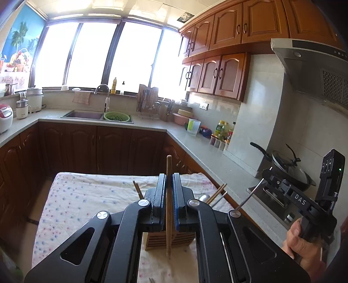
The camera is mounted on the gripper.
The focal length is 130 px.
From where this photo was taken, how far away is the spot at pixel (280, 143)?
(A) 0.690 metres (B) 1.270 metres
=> A
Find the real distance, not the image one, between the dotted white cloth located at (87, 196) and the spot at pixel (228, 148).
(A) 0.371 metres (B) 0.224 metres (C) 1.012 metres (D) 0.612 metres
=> C
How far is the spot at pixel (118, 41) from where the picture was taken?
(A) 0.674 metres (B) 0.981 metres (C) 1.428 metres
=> C
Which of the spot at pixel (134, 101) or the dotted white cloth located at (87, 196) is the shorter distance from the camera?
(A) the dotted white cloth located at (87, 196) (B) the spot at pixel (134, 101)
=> A
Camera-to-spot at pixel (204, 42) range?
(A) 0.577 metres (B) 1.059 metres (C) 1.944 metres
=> B
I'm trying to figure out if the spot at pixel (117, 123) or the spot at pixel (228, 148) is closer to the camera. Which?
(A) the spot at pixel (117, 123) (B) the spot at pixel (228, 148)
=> B
